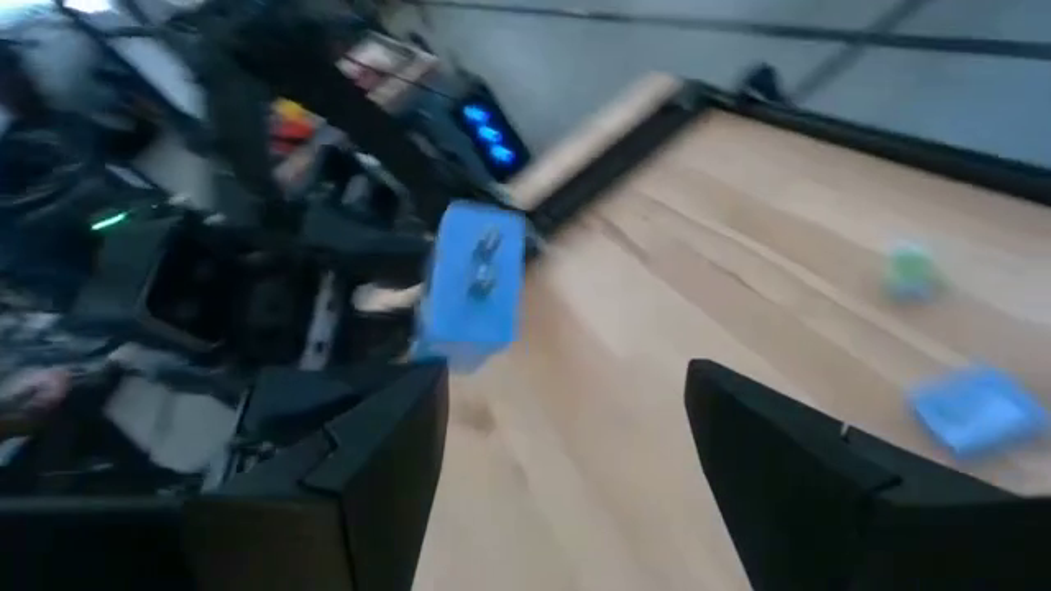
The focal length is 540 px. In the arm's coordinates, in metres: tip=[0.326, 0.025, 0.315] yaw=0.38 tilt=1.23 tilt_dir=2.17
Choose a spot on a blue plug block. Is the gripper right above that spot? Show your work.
Blue plug block: pixel (979, 412)
Where the gripper would land: below the picture
Gap right in the picture ≈ 0.135 m
Gap up in the picture ≈ 0.124 m
Picture right, in the arm's axes = (cos(yaw), sin(yaw)) = (cos(0.38), sin(0.38)) = (0.929, 0.371)
Picture up, in the arm's axes = (-sin(yaw), cos(yaw)) = (-0.371, 0.929)
Move = gap right * picture right + gap up * picture up = 0.135 * (0.929, 0.371) + 0.124 * (-0.371, 0.929) = (0.079, 0.165) m
Goal = tip + move = (0.326, 0.025) + (0.079, 0.165) = (0.405, 0.190) m
Length of the move = sqrt(0.079^2 + 0.165^2) = 0.183 m
Lined up (within 0.02 m)? 0.183 >= 0.02, so no
